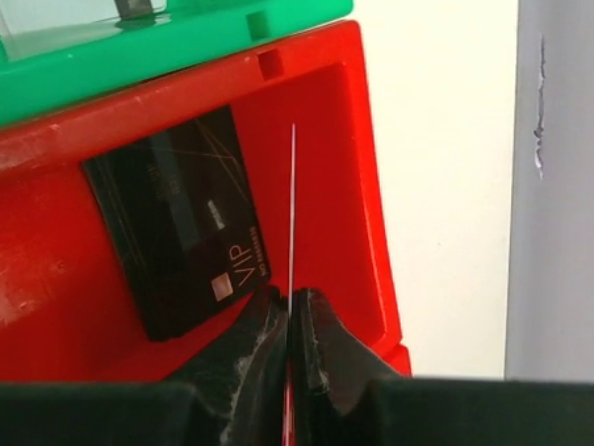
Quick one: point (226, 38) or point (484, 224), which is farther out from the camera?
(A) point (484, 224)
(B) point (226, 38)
A
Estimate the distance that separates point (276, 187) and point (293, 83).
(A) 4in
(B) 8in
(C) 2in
C
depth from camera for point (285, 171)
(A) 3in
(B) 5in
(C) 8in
C
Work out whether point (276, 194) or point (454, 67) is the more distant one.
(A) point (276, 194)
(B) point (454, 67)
B
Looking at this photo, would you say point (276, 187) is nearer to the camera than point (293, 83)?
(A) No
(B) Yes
A
